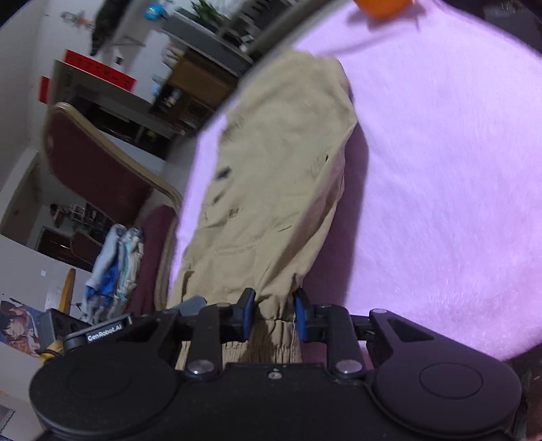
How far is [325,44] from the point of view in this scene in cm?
36.7

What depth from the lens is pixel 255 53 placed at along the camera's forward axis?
187.7cm

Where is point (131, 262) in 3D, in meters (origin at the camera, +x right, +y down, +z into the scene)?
(-0.346, 0.069, 0.531)

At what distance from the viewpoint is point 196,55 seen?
1775 mm

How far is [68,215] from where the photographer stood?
387.1 centimetres

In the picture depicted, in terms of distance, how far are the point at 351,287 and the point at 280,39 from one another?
2.325m

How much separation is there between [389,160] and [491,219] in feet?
0.351

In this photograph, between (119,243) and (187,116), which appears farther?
(187,116)

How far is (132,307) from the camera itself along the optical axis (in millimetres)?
487

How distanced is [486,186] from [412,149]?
7.7 centimetres

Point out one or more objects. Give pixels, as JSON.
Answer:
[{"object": "orange", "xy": [380, 6]}]

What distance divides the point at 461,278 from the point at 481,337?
0.137 ft

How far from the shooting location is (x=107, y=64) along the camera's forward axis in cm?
180.6

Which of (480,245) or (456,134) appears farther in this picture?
(456,134)

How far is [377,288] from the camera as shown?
0.178m

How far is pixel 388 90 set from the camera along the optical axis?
0.228 m

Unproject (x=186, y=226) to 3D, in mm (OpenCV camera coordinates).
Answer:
(-196, -16, 524)

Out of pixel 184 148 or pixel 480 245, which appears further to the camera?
pixel 184 148
